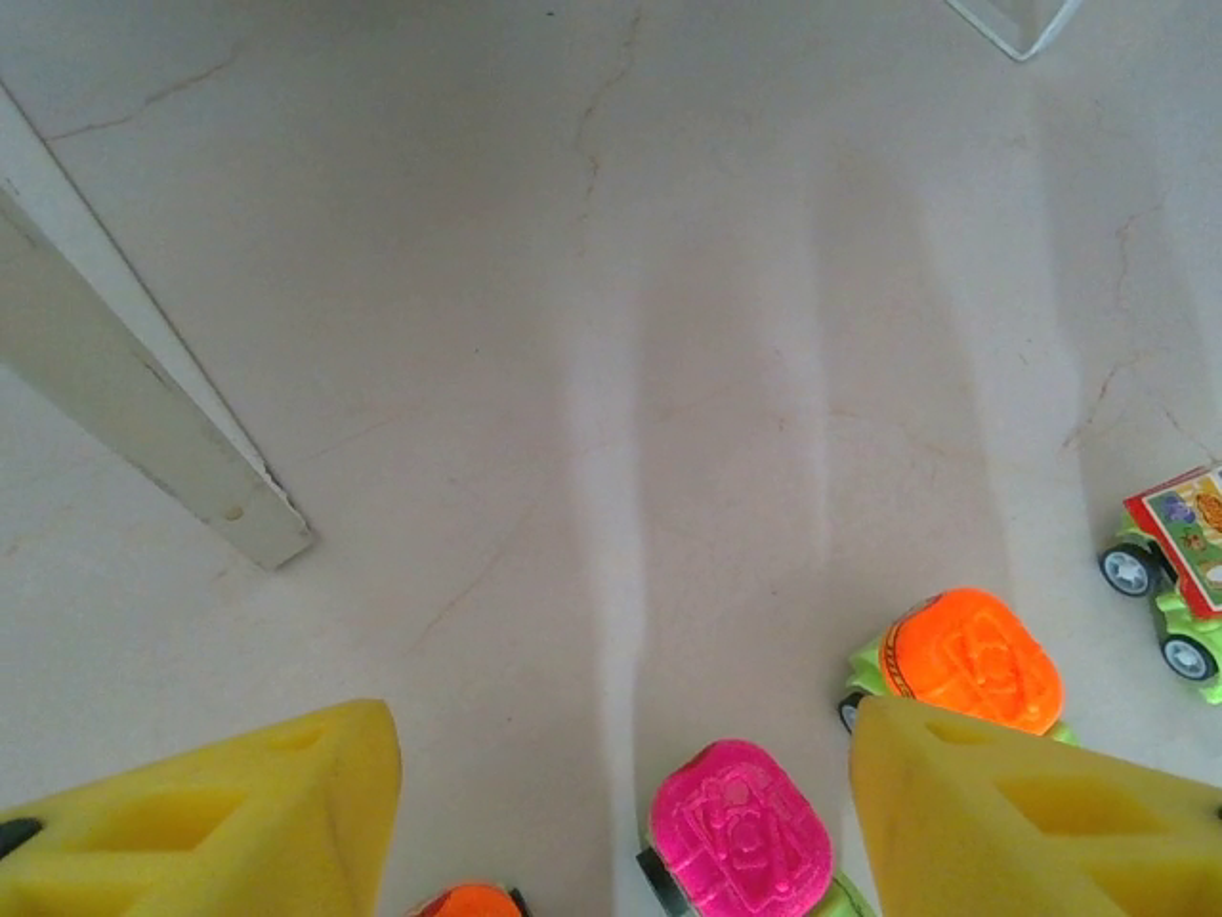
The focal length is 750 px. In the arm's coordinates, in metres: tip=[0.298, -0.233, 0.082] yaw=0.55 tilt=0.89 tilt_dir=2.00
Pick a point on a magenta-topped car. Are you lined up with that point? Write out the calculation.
Magenta-topped car: at (741, 831)
Where the gripper would land, going straight down: (576, 762)
Offset right in the picture ≈ 0.025 m
Offset up in the picture ≈ -0.012 m
Picture right, in the arm's axes = (cos(yaw), sin(yaw)) = (cos(0.55), sin(0.55)) = (0.853, 0.523)
Picture up, in the arm's axes = (-sin(yaw), cos(yaw)) = (-0.523, 0.853)
Move = offset right · picture right + offset up · picture up = 0.025 · (0.853, 0.523) + (-0.012) · (-0.523, 0.853) = (0.028, 0.003) m
Goal = tip + move = (0.298, -0.233) + (0.028, 0.003) = (0.326, -0.230) m
Distance to move = √(0.028² + 0.003²) = 0.028 m
Lined up (within 0.02 m)? 0.028 ≥ 0.02, so no
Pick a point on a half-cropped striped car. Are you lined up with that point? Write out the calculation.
Half-cropped striped car: at (1184, 554)
Where the gripper would land, going straight down: (576, 762)
Offset right in the picture ≈ 0.134 m
Offset up in the picture ≈ 0.042 m
Picture right, in the arm's axes = (cos(yaw), sin(yaw)) = (cos(0.55), sin(0.55)) = (0.853, 0.523)
Picture up, in the arm's axes = (-sin(yaw), cos(yaw)) = (-0.523, 0.853)
Move = offset right · picture right + offset up · picture up = 0.134 · (0.853, 0.523) + 0.042 · (-0.523, 0.853) = (0.092, 0.106) m
Goal = tip + move = (0.298, -0.233) + (0.092, 0.106) = (0.390, -0.127) m
Distance to move = √(0.092² + 0.106²) = 0.140 m
Lined up (within 0.02 m)? 0.140 ≥ 0.02, so no
